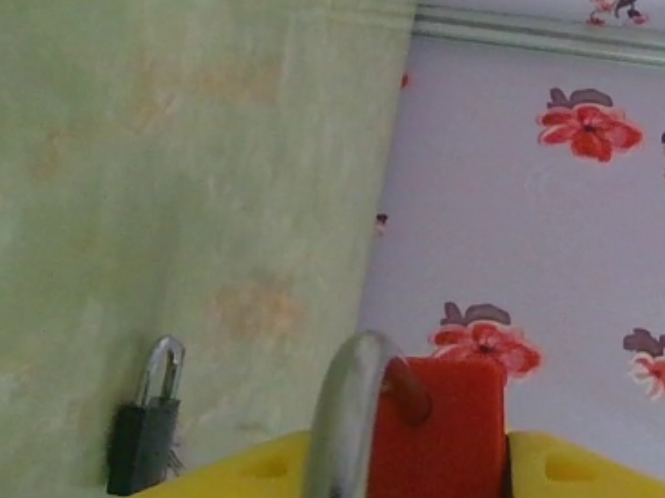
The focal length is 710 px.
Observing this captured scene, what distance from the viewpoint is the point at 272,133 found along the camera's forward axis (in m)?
0.357

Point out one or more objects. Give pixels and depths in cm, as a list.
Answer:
- black padlock [140, 439]: 24.1 cm

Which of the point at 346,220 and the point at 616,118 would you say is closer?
the point at 346,220

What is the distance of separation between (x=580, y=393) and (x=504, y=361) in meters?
0.085

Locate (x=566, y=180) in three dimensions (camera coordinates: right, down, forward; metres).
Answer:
(0.261, -0.077, 0.771)

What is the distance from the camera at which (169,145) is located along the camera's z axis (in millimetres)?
248

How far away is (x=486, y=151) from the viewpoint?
31.15 inches

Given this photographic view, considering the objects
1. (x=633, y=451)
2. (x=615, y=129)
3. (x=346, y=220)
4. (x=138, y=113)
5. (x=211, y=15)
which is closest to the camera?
(x=138, y=113)

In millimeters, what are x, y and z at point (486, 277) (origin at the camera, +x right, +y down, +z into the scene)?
(168, 31, 766)

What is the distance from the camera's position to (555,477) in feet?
0.255

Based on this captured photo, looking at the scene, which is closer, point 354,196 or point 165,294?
point 165,294

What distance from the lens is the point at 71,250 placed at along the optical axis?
0.202 metres

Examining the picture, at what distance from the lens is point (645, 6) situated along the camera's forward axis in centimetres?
71.4

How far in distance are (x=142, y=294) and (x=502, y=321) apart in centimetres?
56.7

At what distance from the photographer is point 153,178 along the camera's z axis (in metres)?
0.240

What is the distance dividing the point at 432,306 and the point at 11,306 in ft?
2.028

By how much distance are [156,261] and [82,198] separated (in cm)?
5.6

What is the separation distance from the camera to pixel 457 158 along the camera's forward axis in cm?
79.5
